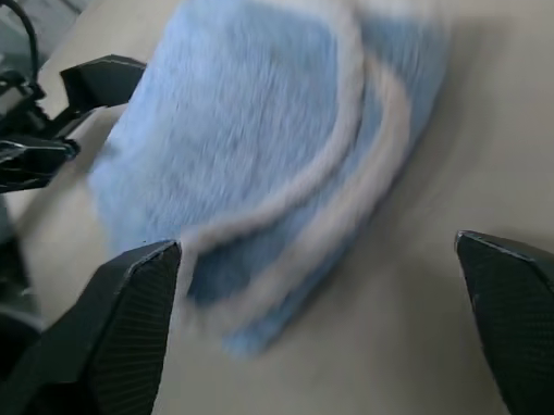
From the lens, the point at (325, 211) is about 12 cm away.
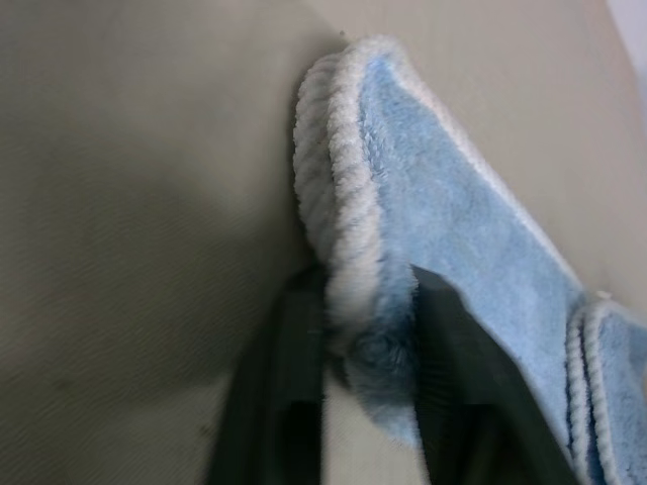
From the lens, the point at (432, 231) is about 12 cm away.
